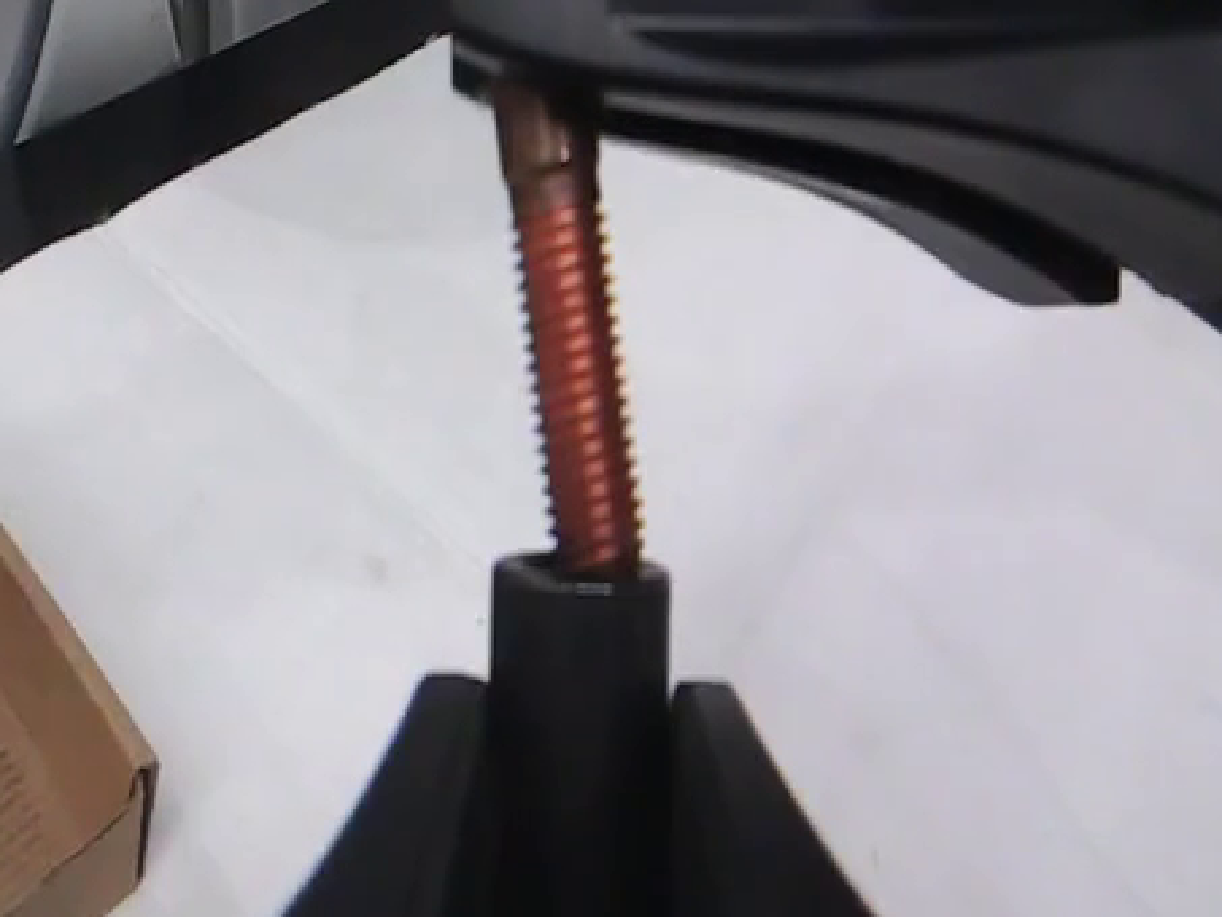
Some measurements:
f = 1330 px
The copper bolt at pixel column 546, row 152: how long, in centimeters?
3.9 centimeters
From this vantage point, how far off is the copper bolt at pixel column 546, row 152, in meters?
0.104 meters
